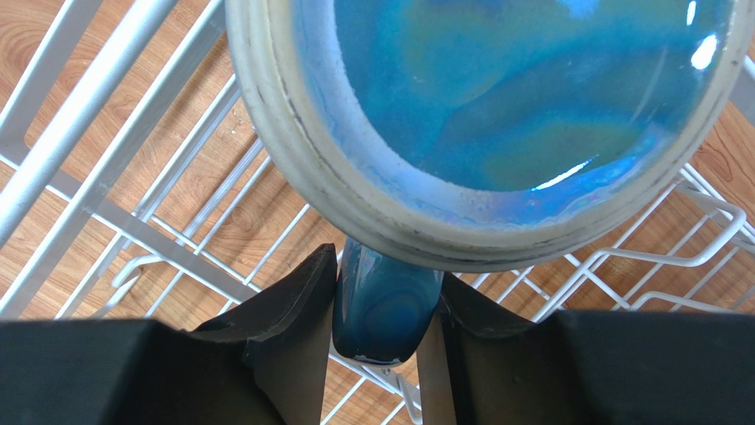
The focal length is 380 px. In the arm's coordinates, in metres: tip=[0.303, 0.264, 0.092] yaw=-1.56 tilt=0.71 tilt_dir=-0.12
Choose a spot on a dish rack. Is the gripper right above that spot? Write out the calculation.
Dish rack: pixel (531, 288)
Spot straight below the gripper: (371, 254)
Offset right in the picture ≈ 0.107 m
Offset up in the picture ≈ -0.048 m
Picture right, in the arm's axes = (cos(yaw), sin(yaw)) = (cos(-1.56), sin(-1.56)) = (0.011, -1.000)
Picture up, in the arm's axes = (-sin(yaw), cos(yaw)) = (1.000, 0.011)
Move = offset right × picture right + offset up × picture up = 0.107 × (0.011, -1.000) + (-0.048) × (1.000, 0.011) = (-0.047, -0.108) m
New position = tip + move = (0.303, 0.264) + (-0.047, -0.108) = (0.256, 0.156) m
Distance to move = √((-0.047)² + (-0.108)²) = 0.118 m
Lined up (within 0.02 m)? 0.118 ≥ 0.02, so no
